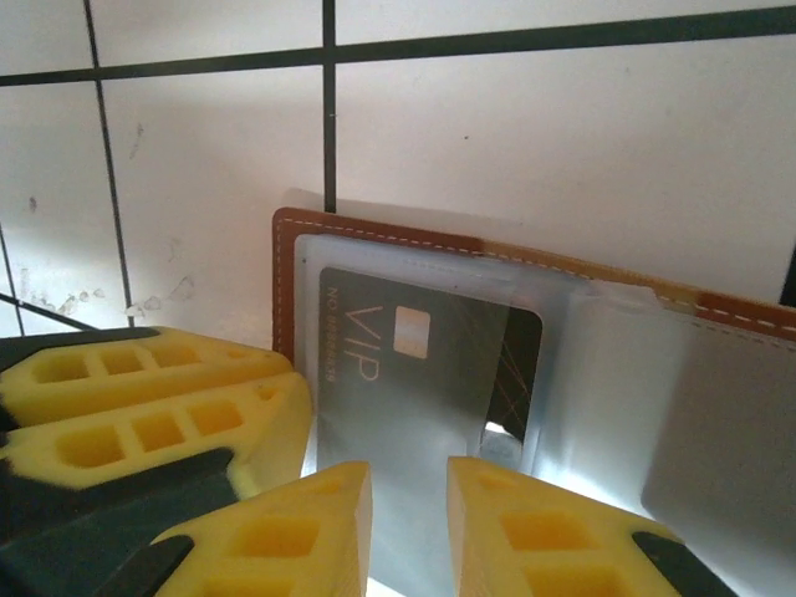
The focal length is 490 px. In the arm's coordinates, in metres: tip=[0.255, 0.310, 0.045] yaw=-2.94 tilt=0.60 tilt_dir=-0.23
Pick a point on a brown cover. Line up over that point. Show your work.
Brown cover: at (772, 320)
Where the gripper would land: (455, 440)
Error right in the picture ≈ 0.054 m
Error up in the picture ≈ 0.032 m
Picture right, in the arm's axes = (cos(yaw), sin(yaw)) = (cos(-2.94), sin(-2.94)) = (-0.980, -0.200)
Picture up, in the arm's axes = (-sin(yaw), cos(yaw)) = (0.200, -0.980)
Move = error right × picture right + error up × picture up = 0.054 × (-0.980, -0.200) + 0.032 × (0.200, -0.980) = (-0.047, -0.042) m
Target = tip + move = (0.255, 0.310) + (-0.047, -0.042) = (0.208, 0.268) m
Length of the move = √((-0.047)² + (-0.042)²) = 0.063 m
Lined up before moving (within 0.02 m)? 0.063 ≥ 0.02, so no
